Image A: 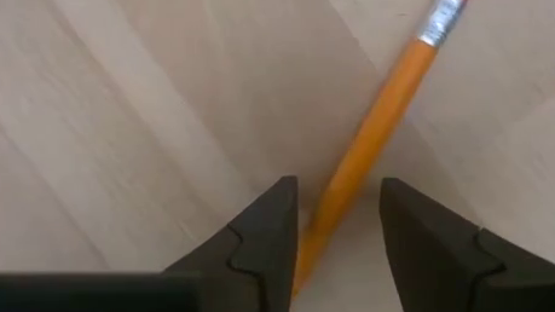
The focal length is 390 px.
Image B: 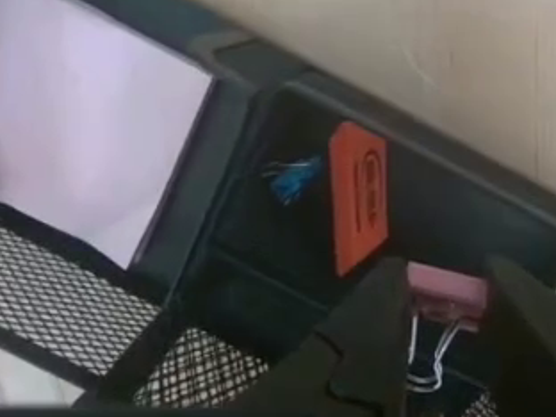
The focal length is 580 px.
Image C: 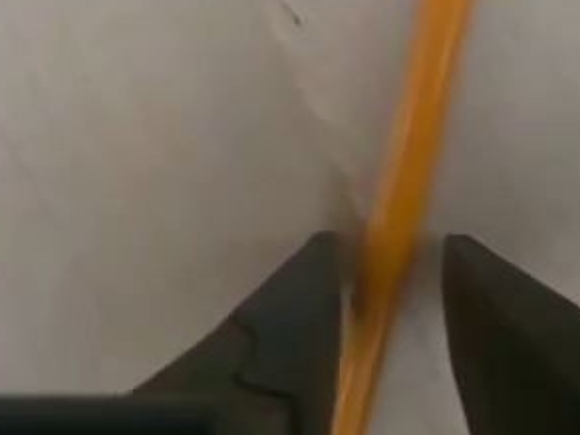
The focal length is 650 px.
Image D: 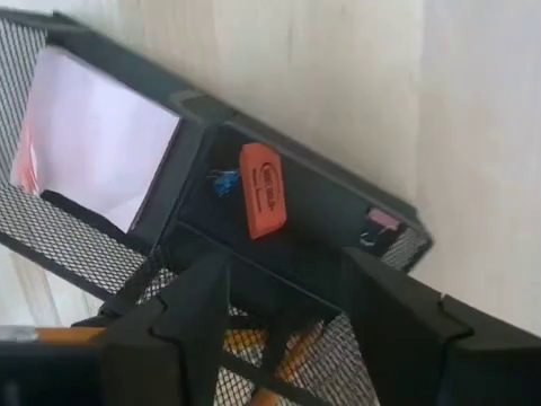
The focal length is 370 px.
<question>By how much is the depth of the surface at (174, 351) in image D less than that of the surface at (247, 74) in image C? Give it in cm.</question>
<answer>3.8</answer>
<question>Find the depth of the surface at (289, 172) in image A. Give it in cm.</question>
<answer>10.6</answer>
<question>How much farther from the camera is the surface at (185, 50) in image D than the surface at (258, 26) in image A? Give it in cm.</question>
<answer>7.8</answer>
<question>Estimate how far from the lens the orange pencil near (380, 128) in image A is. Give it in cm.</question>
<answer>10.0</answer>
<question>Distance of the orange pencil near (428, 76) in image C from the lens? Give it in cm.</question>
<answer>8.6</answer>
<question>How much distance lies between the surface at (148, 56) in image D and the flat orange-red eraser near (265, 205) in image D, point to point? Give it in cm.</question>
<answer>9.6</answer>
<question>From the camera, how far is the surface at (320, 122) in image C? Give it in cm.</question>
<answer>8.9</answer>
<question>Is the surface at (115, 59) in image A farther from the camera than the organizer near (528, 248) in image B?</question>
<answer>No</answer>
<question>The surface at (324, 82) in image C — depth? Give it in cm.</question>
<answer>8.7</answer>
